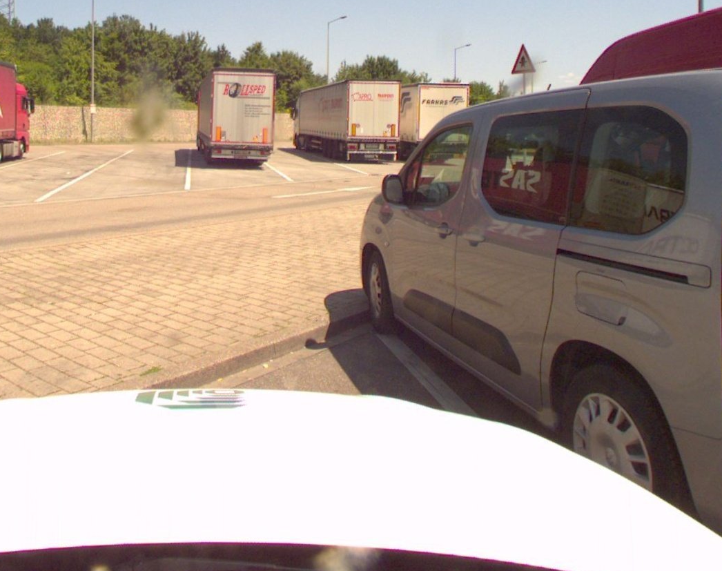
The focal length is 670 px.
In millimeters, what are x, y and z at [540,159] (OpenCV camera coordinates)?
(796, -589, 3402)

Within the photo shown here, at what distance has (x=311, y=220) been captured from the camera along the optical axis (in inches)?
432

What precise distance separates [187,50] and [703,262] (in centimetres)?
5877

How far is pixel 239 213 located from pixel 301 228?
2882mm

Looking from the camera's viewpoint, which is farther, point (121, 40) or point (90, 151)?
point (121, 40)

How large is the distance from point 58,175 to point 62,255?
1487 cm

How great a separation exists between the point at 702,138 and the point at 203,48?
61.7m

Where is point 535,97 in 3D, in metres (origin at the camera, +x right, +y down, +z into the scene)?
(0.80, -0.89, 3.42)

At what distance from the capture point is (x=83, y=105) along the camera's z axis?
45482 mm

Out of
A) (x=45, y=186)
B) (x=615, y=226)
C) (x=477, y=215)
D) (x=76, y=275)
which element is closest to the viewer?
(x=615, y=226)

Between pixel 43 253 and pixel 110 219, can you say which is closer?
pixel 43 253

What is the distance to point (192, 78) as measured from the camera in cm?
5554

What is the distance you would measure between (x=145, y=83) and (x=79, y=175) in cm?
3431

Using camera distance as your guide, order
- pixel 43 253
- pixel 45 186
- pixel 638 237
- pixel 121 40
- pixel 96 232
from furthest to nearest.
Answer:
pixel 121 40 → pixel 45 186 → pixel 96 232 → pixel 43 253 → pixel 638 237

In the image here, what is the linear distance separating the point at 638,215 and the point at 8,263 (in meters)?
6.04

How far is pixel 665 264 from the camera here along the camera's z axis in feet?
8.66

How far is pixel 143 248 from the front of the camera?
7.80 metres

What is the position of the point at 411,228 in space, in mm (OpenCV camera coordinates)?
(300, -380, 4782)

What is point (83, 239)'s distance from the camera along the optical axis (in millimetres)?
8201

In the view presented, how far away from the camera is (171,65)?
5413cm

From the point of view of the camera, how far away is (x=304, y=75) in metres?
70.6

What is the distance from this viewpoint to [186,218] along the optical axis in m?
11.6

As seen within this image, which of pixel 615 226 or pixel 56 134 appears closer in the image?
pixel 615 226
